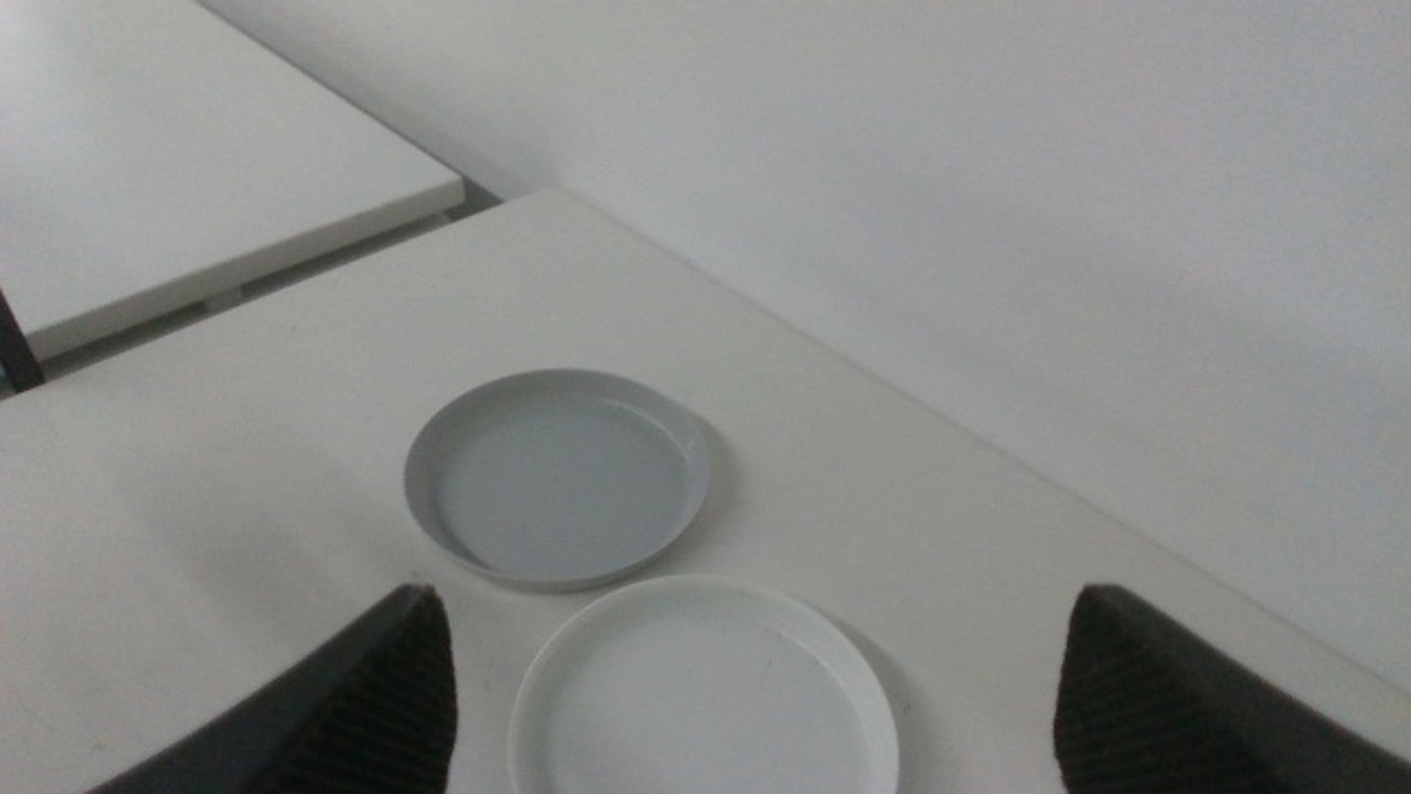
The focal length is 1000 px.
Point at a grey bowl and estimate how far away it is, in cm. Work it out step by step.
Pixel: (558, 477)
Endpoints: (404, 479), (715, 479)
Size in pixels = 715 - 404 = 311 px
Actual size ~ 18.8 cm
Depth = focal length * actual size / size in pixels = 1000 * 18.8 / 311 = 60.5 cm
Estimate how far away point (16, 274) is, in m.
0.732
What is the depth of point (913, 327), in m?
0.685
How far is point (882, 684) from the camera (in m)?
0.540
